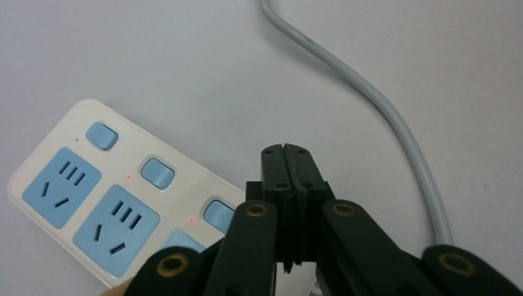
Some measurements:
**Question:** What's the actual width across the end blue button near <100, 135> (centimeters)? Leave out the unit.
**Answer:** 1.1

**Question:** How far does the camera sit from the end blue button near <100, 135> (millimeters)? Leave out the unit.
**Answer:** 150

